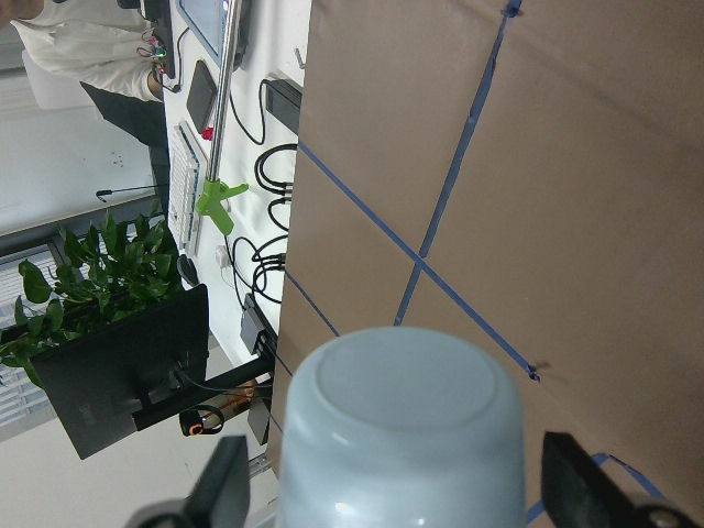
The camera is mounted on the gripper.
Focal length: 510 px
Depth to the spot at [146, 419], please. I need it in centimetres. Estimated at 106.3 centimetres.
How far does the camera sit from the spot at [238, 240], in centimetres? Close to 114.5 centimetres.
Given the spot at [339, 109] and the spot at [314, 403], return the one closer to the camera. The spot at [314, 403] is nearer.
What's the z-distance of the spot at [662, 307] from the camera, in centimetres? It's 34.4 centimetres away.
